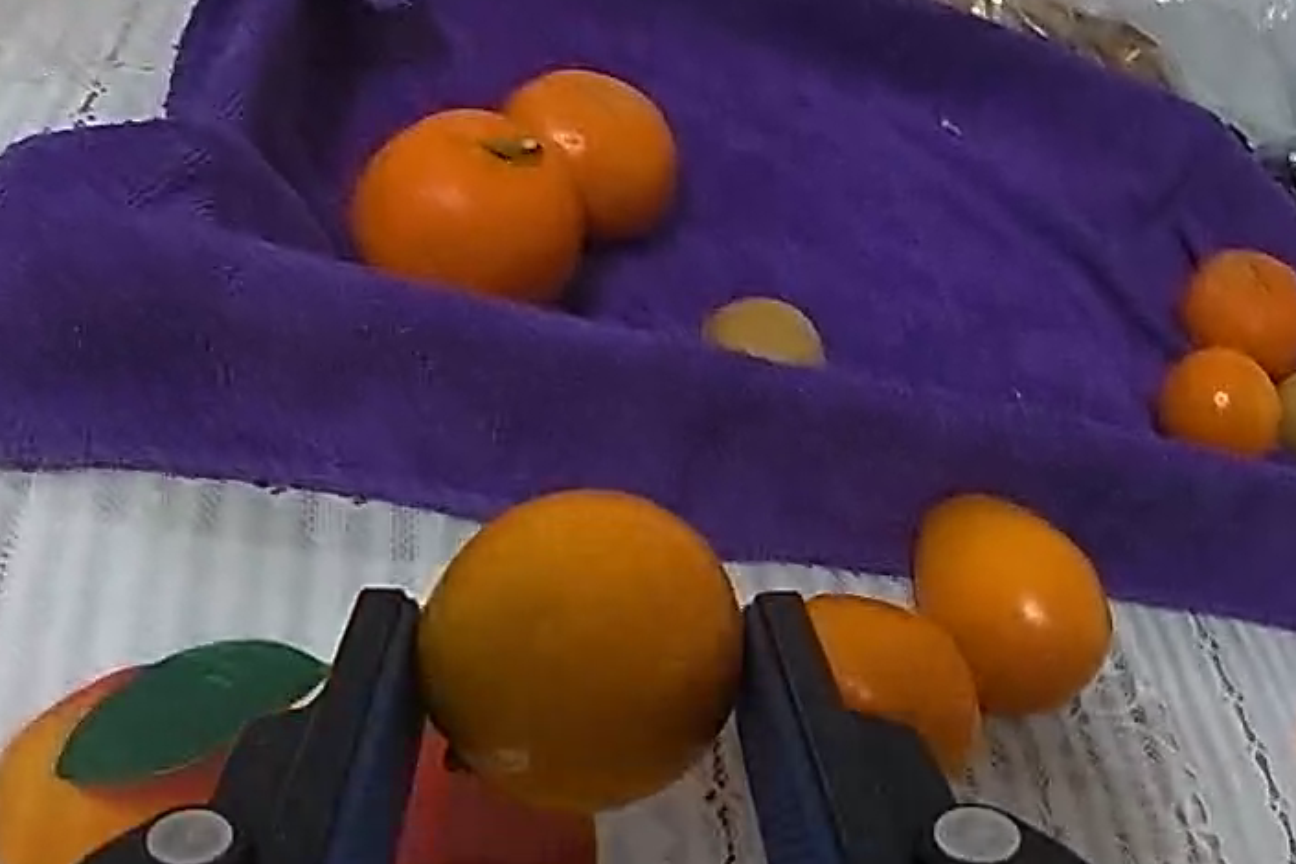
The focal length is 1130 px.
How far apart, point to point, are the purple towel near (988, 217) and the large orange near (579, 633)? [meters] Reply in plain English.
approx 0.252 meters
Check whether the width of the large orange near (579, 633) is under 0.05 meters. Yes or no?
Yes
